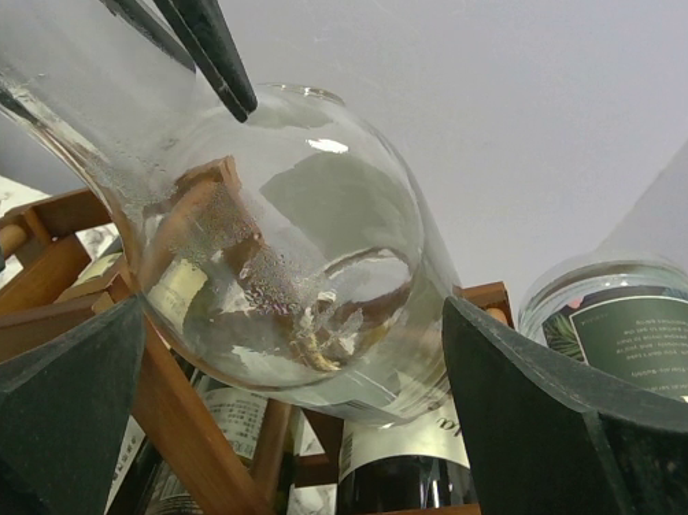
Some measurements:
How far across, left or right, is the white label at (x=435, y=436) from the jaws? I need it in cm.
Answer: 6.0 right
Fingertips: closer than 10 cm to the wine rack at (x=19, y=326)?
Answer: yep
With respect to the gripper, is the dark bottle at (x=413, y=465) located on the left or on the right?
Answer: right
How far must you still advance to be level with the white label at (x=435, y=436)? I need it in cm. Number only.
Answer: 0.8
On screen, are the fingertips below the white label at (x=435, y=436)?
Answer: nope
